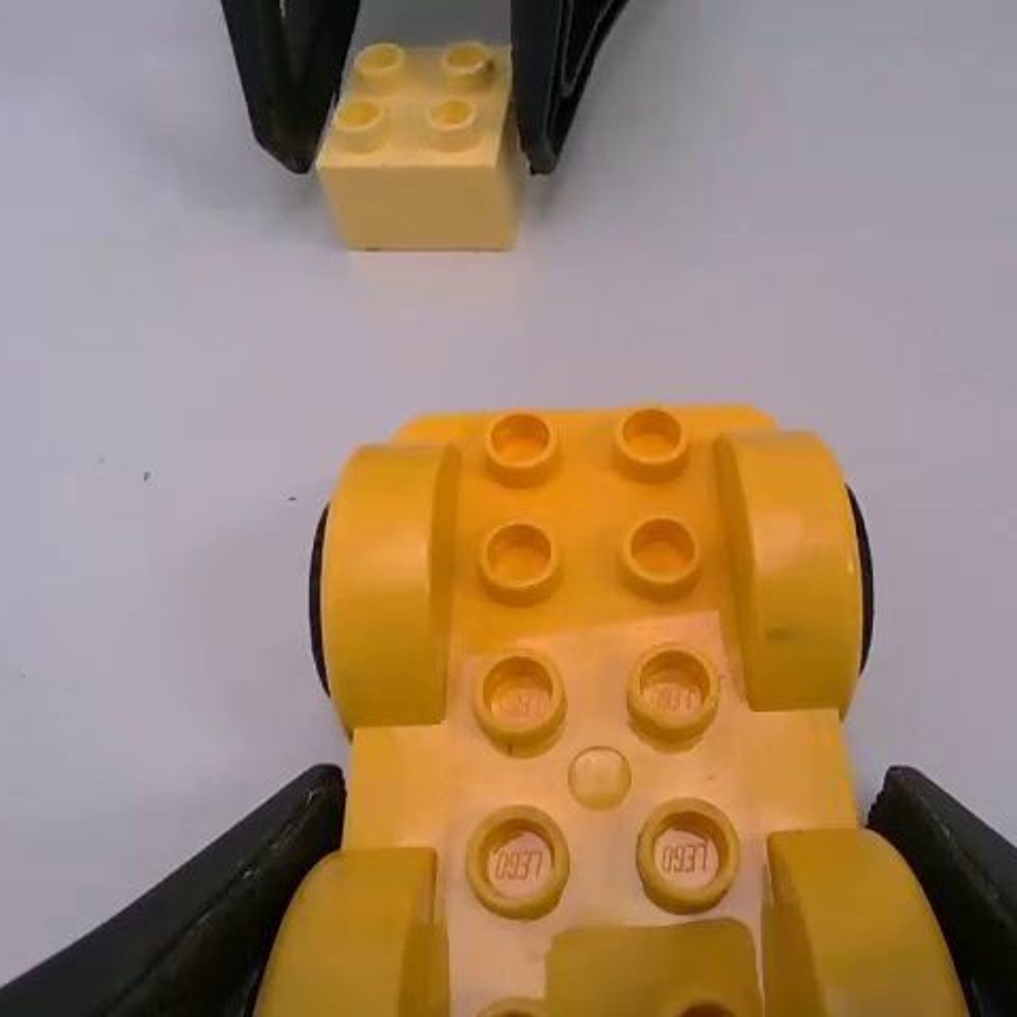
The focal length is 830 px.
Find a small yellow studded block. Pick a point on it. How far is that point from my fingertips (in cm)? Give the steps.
Where the fingertips would meet: at (607, 816), depth ≈ 9.5 cm
Small yellow studded block: at (418, 164), depth ≈ 14.1 cm
Ahead = object depth − fingertip depth = 14.1 − 9.5 = 4.6 cm
Right of the fingertips ≈ -3.2 cm
Down from the fingertips ≈ -9.5 cm
Distance = √(ahead² + right² + down²) = √(4.6² + (-3.2)² + (-9.5)²) = 11.0 cm
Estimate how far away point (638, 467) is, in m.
0.101
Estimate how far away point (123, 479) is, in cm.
13.5
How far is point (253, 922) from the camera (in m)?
0.069
